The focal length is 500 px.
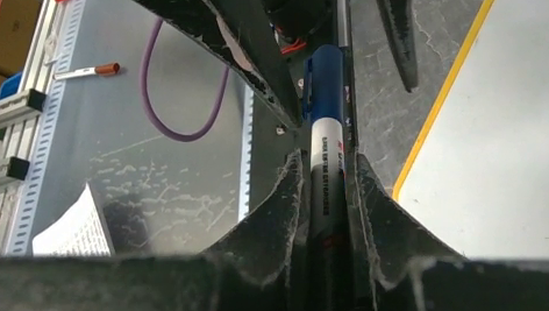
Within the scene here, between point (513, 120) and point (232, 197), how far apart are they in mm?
318

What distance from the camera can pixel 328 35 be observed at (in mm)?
521

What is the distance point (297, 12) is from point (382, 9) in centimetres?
38.0

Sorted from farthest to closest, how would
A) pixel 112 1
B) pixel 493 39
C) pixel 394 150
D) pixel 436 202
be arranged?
1. pixel 112 1
2. pixel 394 150
3. pixel 436 202
4. pixel 493 39

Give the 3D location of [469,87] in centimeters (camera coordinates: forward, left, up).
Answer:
(30.3, -12.3, 4.2)

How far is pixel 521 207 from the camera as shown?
0.286 metres

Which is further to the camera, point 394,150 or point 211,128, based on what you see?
point 211,128

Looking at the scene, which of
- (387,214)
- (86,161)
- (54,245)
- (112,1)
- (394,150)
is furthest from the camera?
(112,1)

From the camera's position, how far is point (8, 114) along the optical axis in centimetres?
80.8

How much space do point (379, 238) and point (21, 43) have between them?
287.6cm

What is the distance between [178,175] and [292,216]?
0.505m

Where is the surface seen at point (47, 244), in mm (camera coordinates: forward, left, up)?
(639, 264, -102)

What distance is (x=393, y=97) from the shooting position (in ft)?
1.516

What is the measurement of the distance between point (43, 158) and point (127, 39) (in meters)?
0.203

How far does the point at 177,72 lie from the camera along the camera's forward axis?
64.9cm

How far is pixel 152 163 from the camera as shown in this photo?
0.618 m

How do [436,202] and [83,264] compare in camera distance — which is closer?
[83,264]

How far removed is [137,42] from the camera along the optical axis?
719 millimetres

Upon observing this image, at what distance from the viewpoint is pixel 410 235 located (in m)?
0.083

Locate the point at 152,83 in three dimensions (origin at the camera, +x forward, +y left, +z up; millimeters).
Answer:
(670, 155, 95)

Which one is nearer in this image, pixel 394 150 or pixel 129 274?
pixel 129 274

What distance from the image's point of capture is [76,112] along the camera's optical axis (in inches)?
29.28

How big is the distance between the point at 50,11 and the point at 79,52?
161 mm
